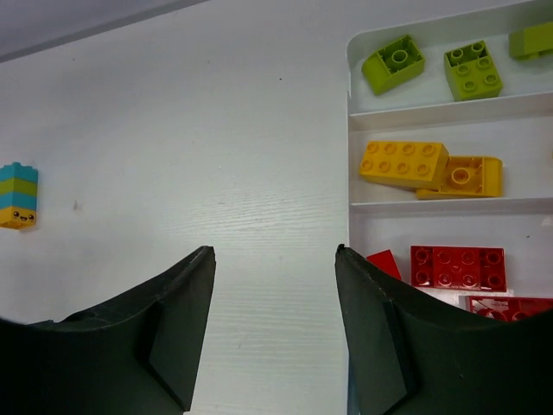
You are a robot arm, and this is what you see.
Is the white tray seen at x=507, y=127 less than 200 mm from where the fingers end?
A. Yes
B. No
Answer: B
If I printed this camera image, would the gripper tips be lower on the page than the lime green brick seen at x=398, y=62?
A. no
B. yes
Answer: B
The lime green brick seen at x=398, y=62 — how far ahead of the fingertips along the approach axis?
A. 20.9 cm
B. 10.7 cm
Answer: A
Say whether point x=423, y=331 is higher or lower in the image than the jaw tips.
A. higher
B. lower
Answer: B
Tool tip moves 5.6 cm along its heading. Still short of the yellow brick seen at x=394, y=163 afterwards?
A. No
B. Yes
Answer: B
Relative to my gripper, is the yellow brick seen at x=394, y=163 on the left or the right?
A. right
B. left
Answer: A
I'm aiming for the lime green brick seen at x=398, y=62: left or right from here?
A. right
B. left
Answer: A
